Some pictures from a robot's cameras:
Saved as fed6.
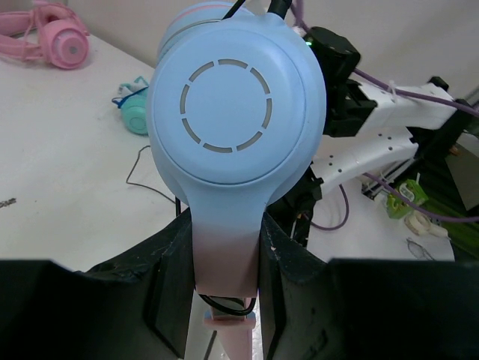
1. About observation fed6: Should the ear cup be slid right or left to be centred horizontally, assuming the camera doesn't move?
right
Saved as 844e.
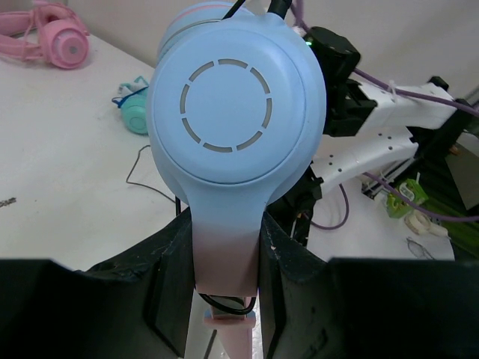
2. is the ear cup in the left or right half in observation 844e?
left
